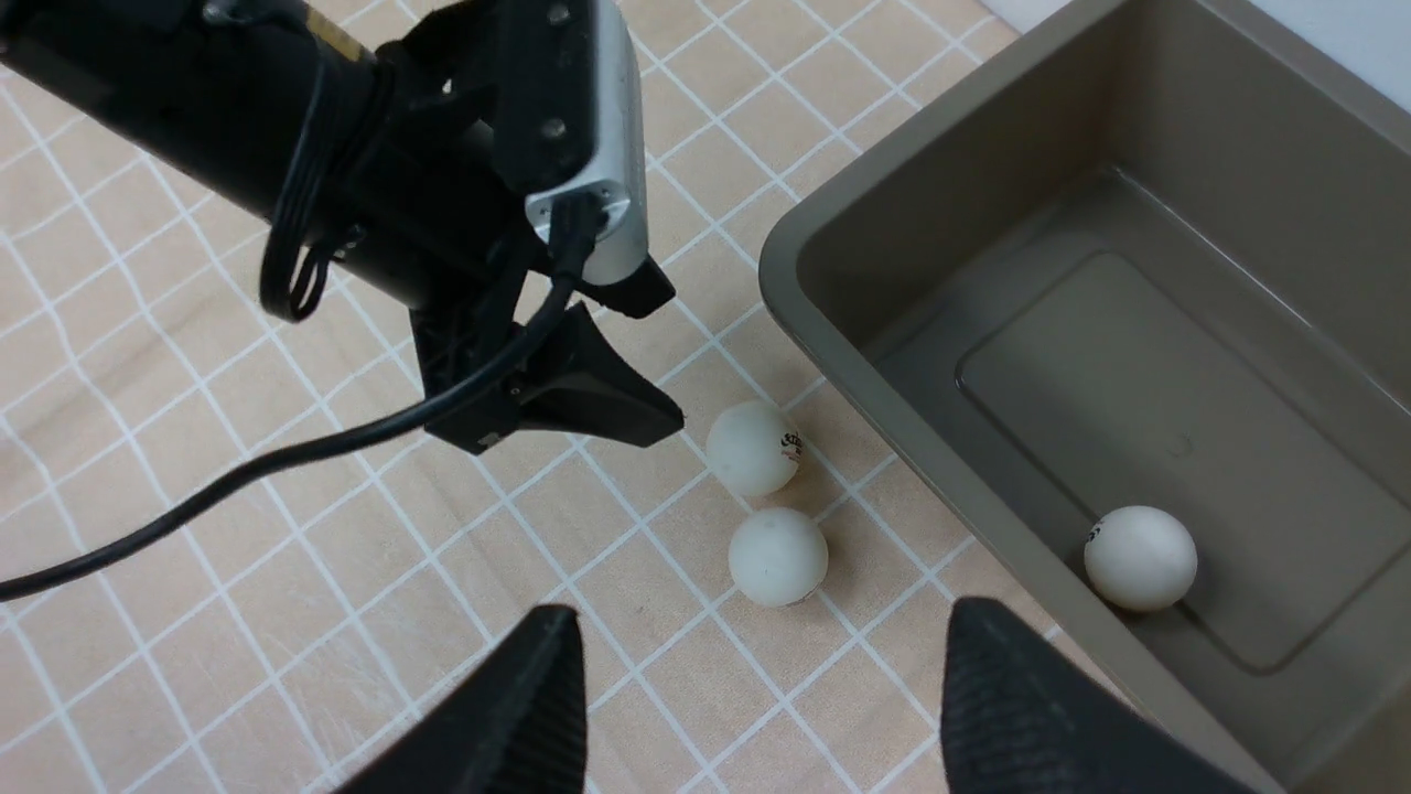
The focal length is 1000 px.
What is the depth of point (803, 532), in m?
0.390
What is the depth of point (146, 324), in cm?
48.7
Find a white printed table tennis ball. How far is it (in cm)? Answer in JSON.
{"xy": [1139, 553], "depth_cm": 37.3}
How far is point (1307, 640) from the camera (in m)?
0.391
